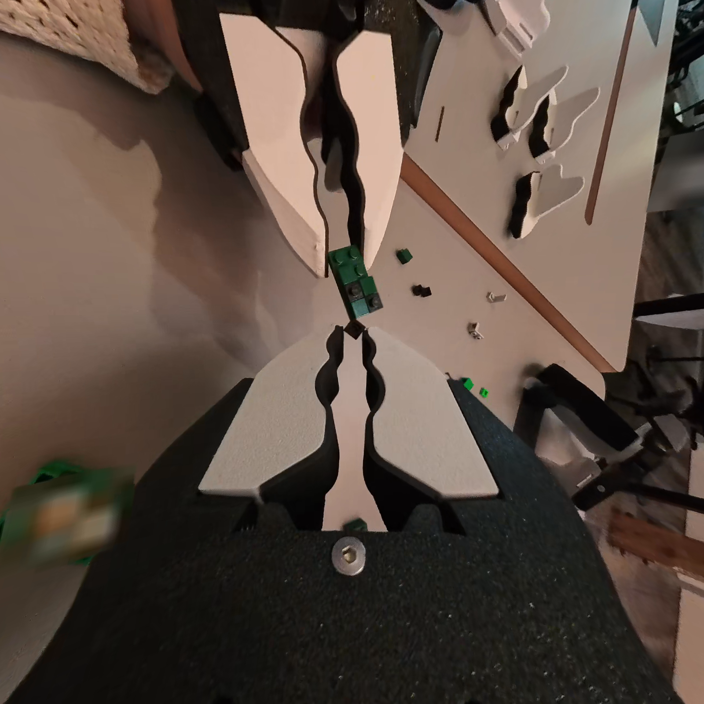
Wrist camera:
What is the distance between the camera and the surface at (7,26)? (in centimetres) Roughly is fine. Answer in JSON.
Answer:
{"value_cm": 14}
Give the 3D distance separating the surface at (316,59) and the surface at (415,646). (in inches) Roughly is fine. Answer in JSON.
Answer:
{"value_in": 8}
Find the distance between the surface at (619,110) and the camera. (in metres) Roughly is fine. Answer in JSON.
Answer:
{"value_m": 0.48}
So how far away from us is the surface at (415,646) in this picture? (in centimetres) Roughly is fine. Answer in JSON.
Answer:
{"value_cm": 4}
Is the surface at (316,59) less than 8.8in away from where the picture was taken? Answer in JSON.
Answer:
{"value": true}
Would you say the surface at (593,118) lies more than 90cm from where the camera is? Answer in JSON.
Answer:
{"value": false}
